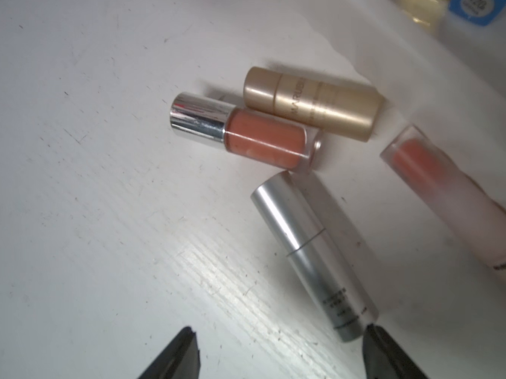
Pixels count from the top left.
the gold tube seen at (337, 108) range from camera (centimeters)	11.5
the lipstick seen at (473, 215) range from camera (centimeters)	10.7
the gold tube seen at (337, 108) lateral side	right
